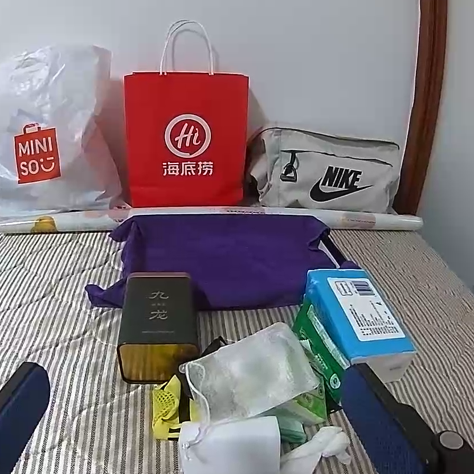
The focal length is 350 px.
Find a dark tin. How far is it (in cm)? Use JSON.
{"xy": [159, 326], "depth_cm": 34.2}
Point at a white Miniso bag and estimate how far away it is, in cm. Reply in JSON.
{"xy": [43, 138], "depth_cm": 53.1}
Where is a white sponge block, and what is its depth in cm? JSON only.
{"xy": [231, 449], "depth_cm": 24.7}
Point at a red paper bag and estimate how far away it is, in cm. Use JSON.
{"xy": [185, 138], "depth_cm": 61.7}
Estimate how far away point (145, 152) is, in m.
0.628
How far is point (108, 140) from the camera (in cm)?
65.1
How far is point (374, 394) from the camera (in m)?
0.087
